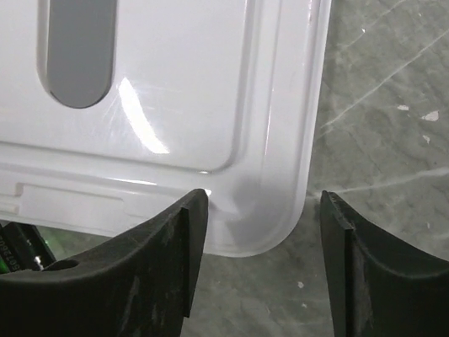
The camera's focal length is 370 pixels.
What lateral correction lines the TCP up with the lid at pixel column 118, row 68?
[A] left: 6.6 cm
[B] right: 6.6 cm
A
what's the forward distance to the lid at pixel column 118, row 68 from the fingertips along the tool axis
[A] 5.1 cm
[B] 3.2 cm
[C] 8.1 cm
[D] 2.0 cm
A
